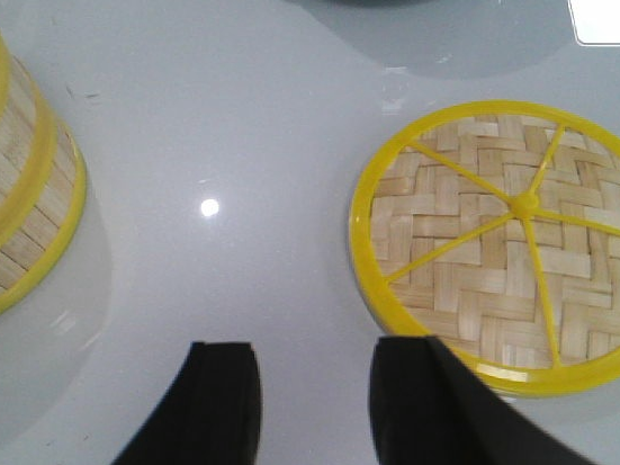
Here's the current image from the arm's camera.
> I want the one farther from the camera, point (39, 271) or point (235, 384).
Point (39, 271).
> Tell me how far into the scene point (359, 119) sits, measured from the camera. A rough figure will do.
45 centimeters.
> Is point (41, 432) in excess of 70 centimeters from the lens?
No.
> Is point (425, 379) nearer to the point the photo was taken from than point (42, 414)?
Yes.
